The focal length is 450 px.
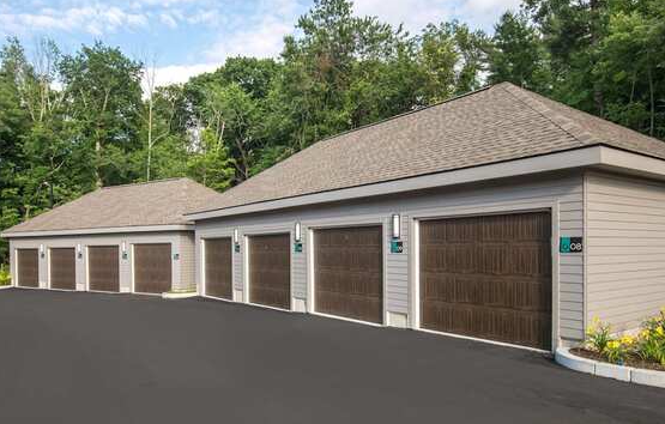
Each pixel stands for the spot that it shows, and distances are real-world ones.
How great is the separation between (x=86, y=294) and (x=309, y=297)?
13.3m

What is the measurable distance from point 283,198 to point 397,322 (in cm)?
525

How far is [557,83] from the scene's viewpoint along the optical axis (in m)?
28.9

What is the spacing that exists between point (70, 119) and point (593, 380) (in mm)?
45501

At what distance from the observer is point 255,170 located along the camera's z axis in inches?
1608

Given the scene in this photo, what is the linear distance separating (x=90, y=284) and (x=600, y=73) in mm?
26468

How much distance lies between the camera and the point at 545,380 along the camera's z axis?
6.37 metres

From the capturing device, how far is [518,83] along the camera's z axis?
31709 millimetres

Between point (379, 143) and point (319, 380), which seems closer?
point (319, 380)

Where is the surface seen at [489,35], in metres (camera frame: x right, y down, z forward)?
(12.57, -14.21, 37.59)

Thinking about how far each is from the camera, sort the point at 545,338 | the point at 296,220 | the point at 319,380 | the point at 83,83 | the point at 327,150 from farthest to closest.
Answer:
the point at 83,83 > the point at 327,150 > the point at 296,220 > the point at 545,338 > the point at 319,380

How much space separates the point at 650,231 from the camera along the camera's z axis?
9004 mm

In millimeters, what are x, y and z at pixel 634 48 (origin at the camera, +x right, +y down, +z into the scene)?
(12356, -6697, 19461)

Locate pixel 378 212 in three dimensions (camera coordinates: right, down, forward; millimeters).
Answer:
(1105, 19, 11187)

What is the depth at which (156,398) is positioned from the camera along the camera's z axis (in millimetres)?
5667

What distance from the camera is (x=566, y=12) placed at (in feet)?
89.9

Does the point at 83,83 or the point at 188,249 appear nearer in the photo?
the point at 188,249

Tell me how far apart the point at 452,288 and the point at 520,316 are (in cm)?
154

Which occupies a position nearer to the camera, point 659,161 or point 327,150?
point 659,161

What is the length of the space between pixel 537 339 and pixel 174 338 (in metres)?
7.26

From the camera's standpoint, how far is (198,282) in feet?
61.8

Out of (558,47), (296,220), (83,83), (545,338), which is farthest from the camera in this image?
(83,83)

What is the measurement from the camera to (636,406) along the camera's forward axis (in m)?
5.29
